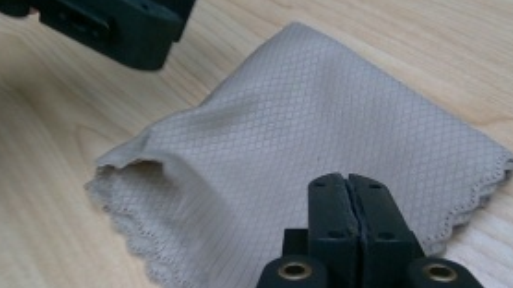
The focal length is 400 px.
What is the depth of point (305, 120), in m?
0.172
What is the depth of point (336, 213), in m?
0.083
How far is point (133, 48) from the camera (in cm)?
12.5
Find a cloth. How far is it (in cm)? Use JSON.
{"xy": [307, 117], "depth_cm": 17.3}
